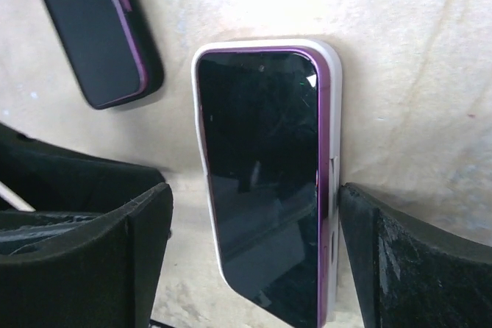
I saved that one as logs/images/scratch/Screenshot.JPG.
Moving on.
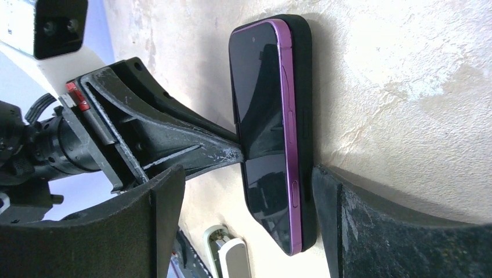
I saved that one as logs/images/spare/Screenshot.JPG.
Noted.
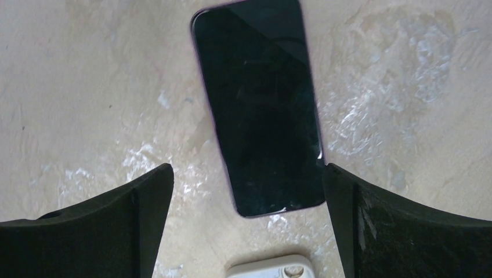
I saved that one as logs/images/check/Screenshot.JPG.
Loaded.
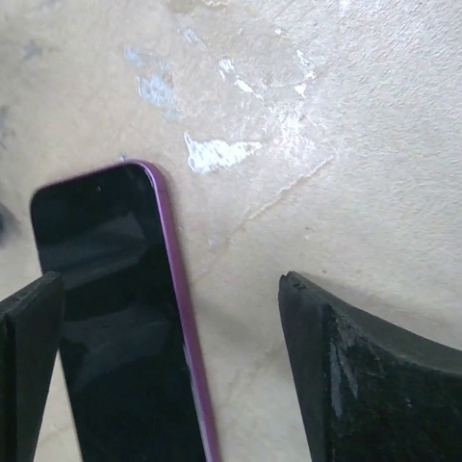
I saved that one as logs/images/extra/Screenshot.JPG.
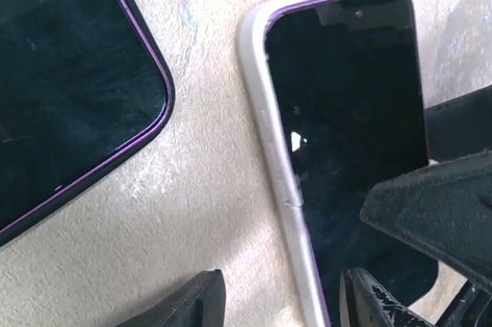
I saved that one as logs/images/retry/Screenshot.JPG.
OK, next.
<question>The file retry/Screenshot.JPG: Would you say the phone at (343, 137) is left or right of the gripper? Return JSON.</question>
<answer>{"value": "right"}</answer>
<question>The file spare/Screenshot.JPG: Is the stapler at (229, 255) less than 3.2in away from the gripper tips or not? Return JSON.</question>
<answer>{"value": false}</answer>
